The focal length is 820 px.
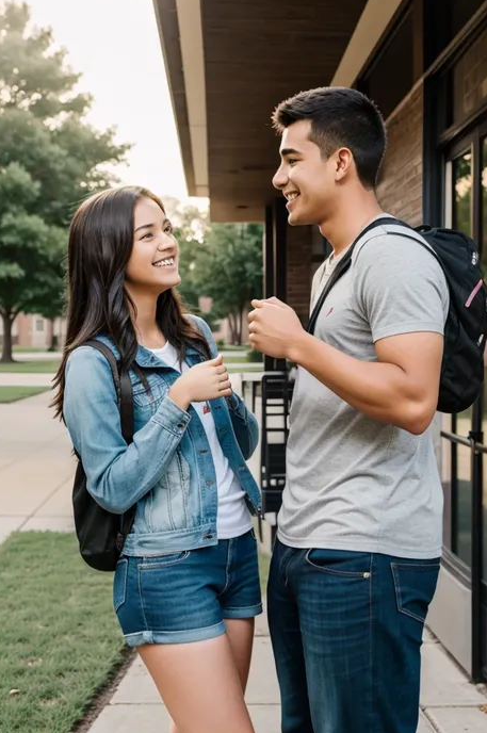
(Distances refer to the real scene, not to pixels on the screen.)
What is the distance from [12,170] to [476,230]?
30266mm

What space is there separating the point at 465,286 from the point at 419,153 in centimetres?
321

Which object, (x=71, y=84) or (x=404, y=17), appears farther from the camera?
(x=71, y=84)

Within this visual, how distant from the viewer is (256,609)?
88.9 inches

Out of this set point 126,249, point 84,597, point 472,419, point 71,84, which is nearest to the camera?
point 126,249

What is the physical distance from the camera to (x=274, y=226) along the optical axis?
14.0 metres

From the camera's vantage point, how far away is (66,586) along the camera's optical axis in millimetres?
5486

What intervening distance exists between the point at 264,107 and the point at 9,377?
910 inches

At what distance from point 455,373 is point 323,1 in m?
3.84

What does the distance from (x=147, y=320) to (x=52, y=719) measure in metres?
2.10

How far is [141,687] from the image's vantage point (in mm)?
3902

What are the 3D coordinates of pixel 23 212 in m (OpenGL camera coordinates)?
(-8.74, 6.13, -32.88)

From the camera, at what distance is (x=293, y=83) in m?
6.76

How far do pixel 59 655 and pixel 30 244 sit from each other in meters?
30.5

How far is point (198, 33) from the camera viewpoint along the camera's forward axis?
5523 millimetres

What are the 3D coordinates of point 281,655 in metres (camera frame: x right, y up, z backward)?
(0.10, -0.72, -2.06)

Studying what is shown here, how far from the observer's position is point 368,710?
5.81 feet

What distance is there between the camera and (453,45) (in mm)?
4256

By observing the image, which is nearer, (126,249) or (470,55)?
(126,249)

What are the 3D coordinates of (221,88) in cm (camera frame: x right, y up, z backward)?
(-18, 229, -682)

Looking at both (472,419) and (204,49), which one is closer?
(472,419)

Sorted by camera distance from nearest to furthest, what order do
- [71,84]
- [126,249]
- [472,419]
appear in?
1. [126,249]
2. [472,419]
3. [71,84]

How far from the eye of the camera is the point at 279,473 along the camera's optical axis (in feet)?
21.5
